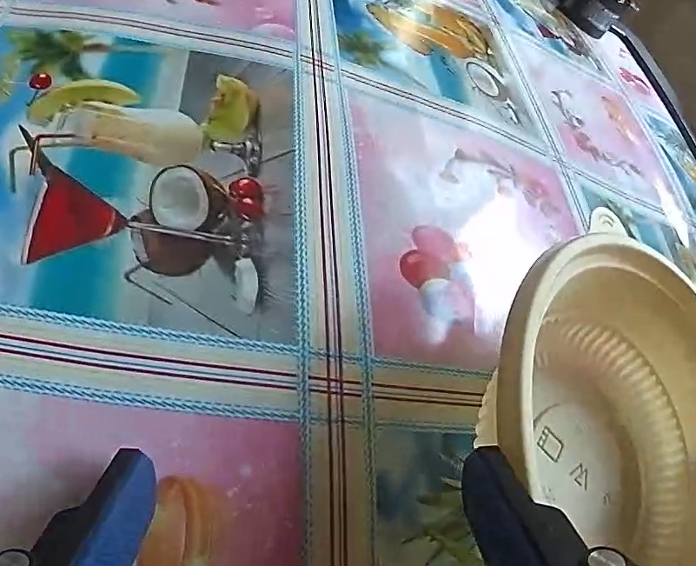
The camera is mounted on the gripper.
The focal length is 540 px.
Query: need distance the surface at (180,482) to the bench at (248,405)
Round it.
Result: 0.03 meters.
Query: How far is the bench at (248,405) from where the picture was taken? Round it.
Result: 0.14 meters.
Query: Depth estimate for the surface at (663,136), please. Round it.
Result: 0.41 meters.
